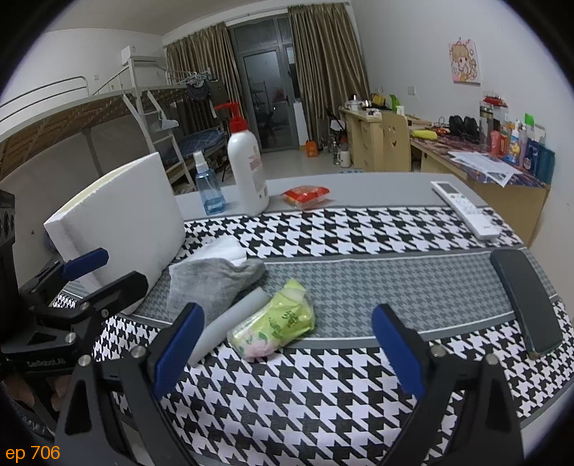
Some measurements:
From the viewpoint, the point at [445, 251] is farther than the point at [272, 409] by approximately 0.099 m.
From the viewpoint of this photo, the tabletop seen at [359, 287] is 0.223 m away.
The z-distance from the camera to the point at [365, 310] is 0.198 m.
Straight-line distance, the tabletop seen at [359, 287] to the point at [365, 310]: 0.031 m.
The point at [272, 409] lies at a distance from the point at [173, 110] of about 4.378 m.
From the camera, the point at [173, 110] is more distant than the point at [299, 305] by 2.874 m.
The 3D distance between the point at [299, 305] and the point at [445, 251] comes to 0.210 m.
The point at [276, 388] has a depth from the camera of 0.151 m.
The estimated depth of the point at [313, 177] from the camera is 0.480 m.
